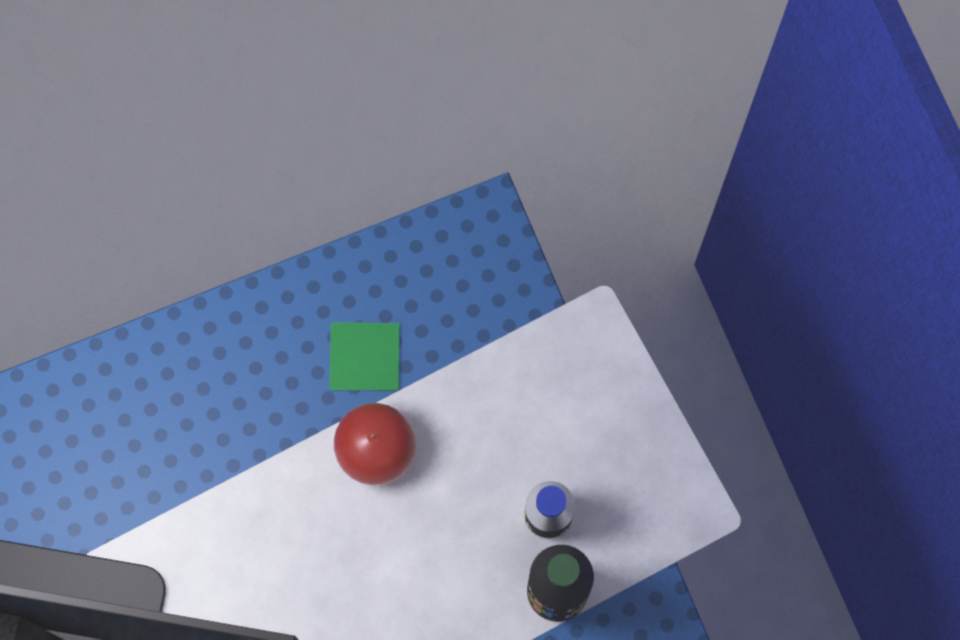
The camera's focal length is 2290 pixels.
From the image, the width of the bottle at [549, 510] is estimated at 0.05 meters.
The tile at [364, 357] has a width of 0.07 meters.
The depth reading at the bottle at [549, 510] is 2.25 meters.
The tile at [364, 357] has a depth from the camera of 2.39 meters.
